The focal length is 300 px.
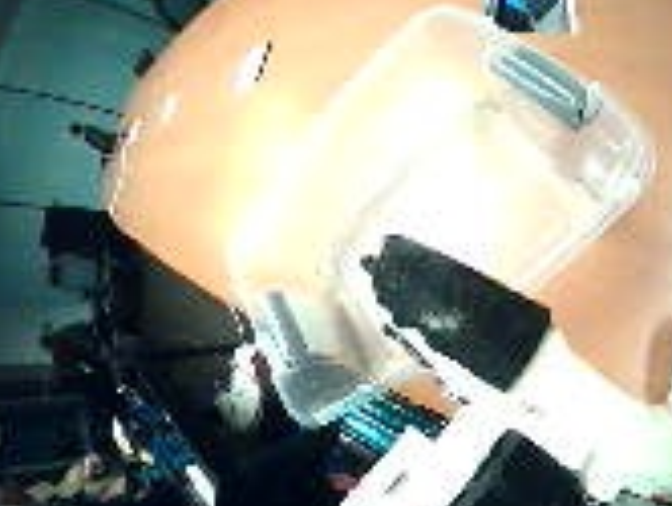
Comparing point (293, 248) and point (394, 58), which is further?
point (293, 248)

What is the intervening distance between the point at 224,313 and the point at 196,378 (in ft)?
2.90

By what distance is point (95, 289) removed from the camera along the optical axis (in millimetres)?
3960

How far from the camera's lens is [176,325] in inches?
115.99

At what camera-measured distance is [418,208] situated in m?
0.46

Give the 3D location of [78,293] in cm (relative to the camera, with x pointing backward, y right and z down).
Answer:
(-376.0, -390.8, 48.0)

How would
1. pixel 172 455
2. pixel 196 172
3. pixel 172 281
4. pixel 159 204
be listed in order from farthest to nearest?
pixel 172 281, pixel 159 204, pixel 196 172, pixel 172 455

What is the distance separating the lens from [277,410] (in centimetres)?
126.7

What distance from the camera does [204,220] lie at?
938mm

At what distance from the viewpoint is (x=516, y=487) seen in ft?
1.01

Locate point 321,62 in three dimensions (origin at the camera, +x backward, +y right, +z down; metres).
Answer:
(-0.681, -0.034, -0.459)

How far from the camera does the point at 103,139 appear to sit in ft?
12.69

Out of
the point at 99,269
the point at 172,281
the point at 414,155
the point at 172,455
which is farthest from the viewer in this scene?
the point at 99,269

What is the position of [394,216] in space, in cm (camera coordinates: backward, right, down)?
(-48.8, 9.4, -6.0)

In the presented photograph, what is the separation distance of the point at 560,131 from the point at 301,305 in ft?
1.34

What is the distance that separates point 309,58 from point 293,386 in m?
0.75

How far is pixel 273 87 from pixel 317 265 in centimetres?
56.1

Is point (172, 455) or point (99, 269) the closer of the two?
point (172, 455)

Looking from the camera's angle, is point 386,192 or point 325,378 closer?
point 325,378

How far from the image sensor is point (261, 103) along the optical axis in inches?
32.30

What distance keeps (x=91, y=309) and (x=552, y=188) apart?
547.8 cm

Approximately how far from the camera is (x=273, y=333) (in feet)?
1.33

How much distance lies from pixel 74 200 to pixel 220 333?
503.4cm
